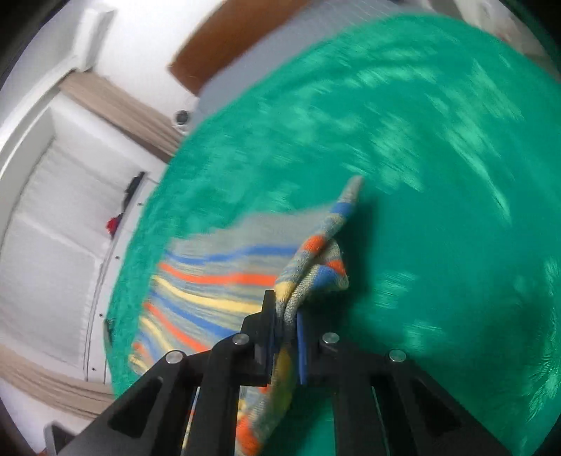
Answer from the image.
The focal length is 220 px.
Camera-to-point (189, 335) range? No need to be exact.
18 cm

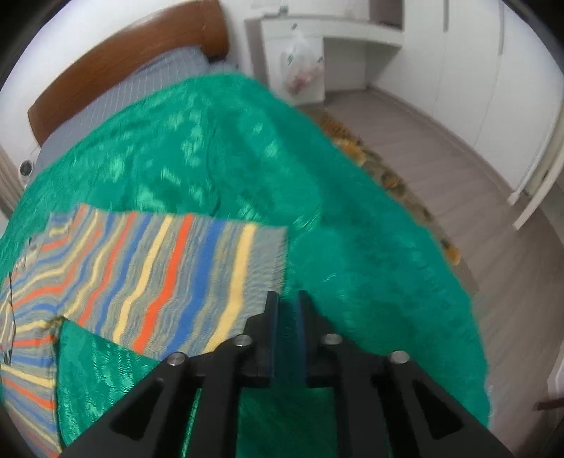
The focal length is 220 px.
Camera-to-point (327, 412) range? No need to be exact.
9 cm

